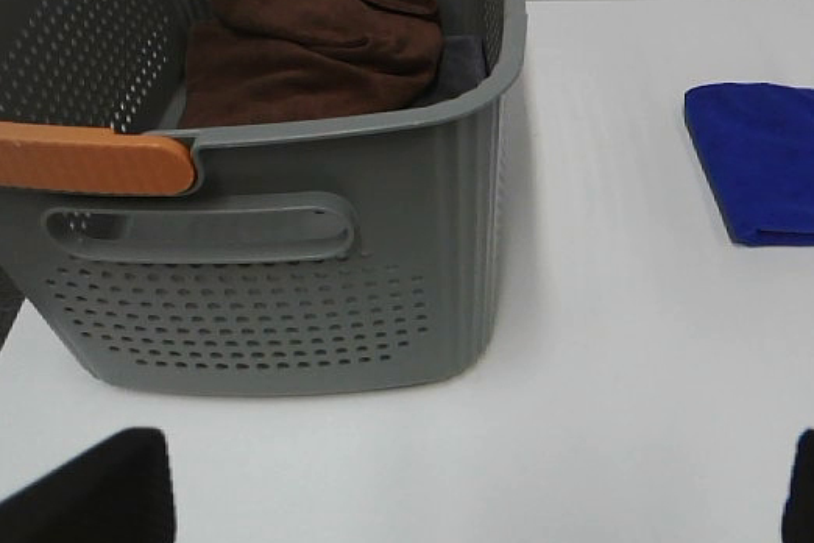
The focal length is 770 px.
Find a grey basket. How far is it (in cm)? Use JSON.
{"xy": [301, 298], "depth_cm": 32.0}
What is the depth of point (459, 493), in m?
0.36
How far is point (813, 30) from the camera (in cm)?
58.9
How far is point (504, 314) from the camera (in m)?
0.42
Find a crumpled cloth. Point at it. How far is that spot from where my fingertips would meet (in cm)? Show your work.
Where the fingertips would meet: at (483, 481), depth ≈ 12.1 cm
Crumpled cloth: at (307, 41), depth ≈ 49.3 cm
Forward = object depth - fingertip depth = 49.3 - 12.1 = 37.2 cm
Right of the fingertips ≈ -11.2 cm
Down from the fingertips ≈ -18.4 cm
Straight-line distance = √(forward² + right² + down²) = √(37.2² + (-11.2)² + (-18.4)²) = 43.0 cm
